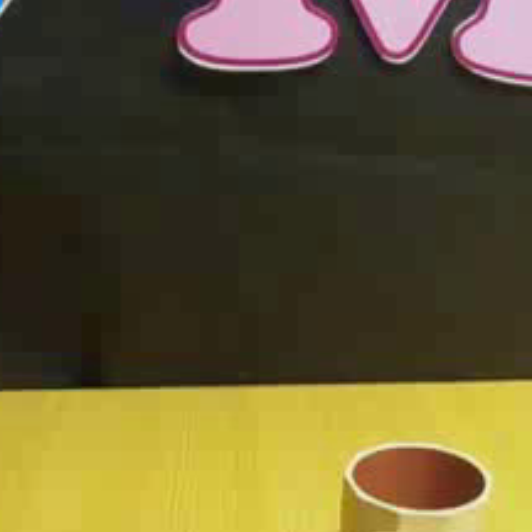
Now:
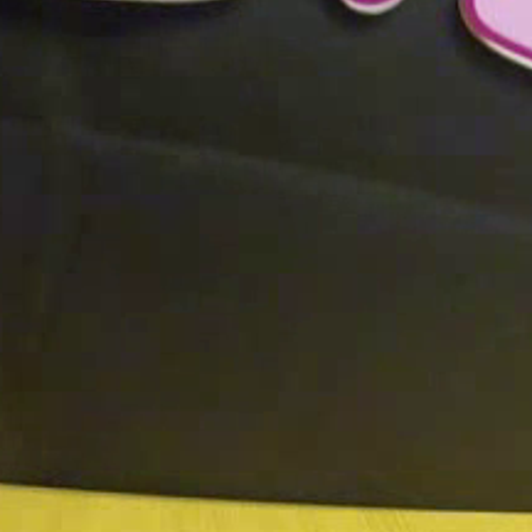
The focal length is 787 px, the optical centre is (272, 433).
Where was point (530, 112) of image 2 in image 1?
[509, 107]
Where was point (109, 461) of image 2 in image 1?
[272, 361]
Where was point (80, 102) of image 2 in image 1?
[237, 131]
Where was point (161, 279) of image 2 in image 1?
[297, 235]
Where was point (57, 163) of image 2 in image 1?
[227, 169]
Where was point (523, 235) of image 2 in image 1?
[520, 184]
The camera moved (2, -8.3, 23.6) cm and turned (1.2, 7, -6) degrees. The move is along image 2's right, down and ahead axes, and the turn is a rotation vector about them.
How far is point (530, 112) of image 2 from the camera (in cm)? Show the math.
Match in image 1: (509, 107)
Lens distortion: too large to triangulate
Depth by eye ≈ 34.8 cm
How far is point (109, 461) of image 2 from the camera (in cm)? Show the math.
Match in image 1: (272, 361)
Lens distortion: too large to triangulate
Depth by eye ≈ 47.1 cm
